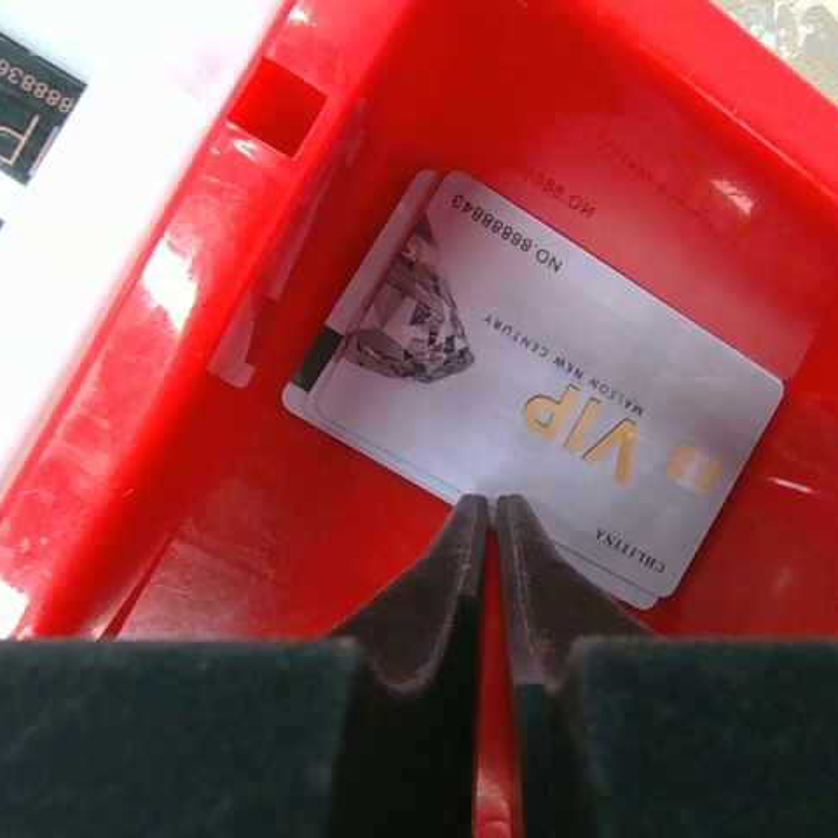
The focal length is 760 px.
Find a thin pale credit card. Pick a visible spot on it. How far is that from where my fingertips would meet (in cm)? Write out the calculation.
Where the fingertips would meet: at (491, 509), depth ≈ 15.0 cm
Thin pale credit card: at (503, 370), depth ≈ 15.5 cm
Forward = object depth − fingertip depth = 15.5 − 15.0 = 0.5 cm
Right of the fingertips ≈ 0.2 cm
Down from the fingertips ≈ -2.8 cm
Distance = √(forward² + right² + down²) = √(0.5² + 0.2² + (-2.8)²) = 2.9 cm
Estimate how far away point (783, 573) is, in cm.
15.0
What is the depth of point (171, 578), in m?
0.148
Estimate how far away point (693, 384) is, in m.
0.164
